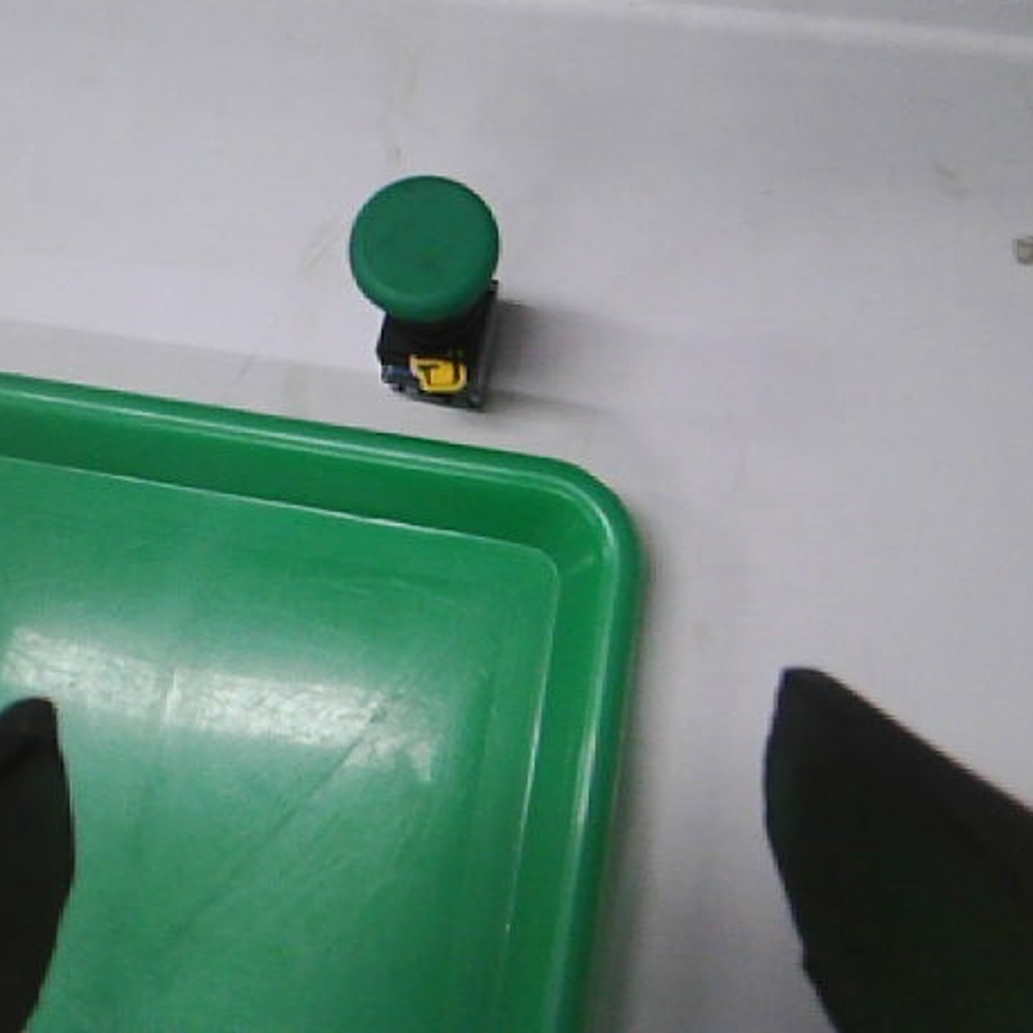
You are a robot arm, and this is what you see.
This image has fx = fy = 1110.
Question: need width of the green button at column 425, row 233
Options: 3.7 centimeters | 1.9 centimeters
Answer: 3.7 centimeters

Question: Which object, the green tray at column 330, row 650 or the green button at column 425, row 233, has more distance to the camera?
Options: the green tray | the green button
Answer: the green tray

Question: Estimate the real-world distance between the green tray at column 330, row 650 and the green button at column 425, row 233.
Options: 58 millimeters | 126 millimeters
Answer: 126 millimeters

